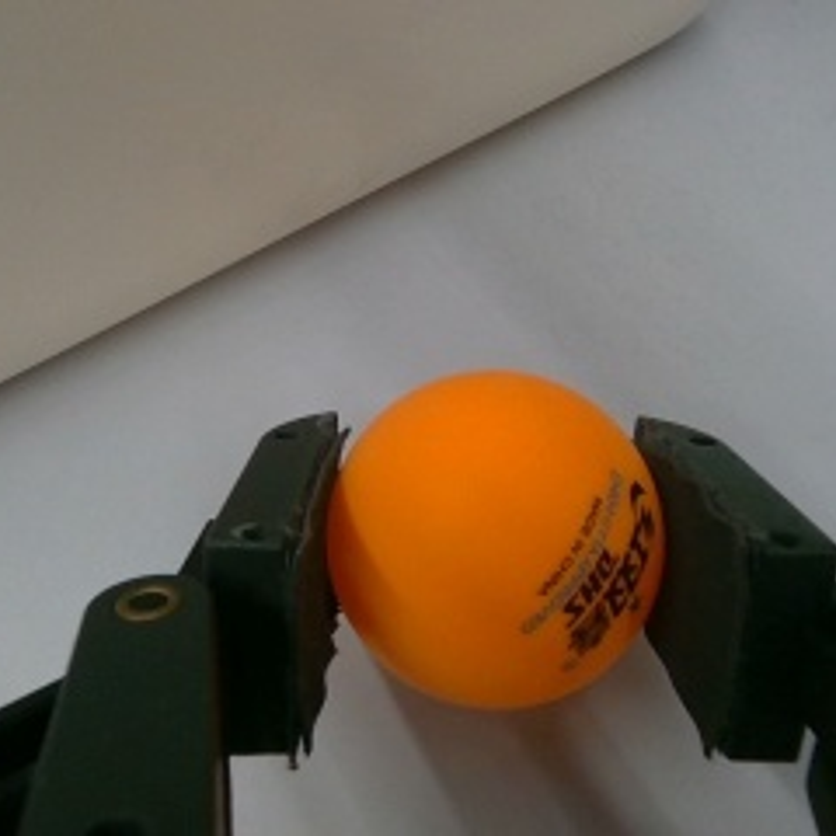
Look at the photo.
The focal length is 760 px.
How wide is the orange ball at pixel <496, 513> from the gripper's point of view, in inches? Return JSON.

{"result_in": 1.3}

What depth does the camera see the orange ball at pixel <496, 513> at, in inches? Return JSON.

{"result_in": 2.6}

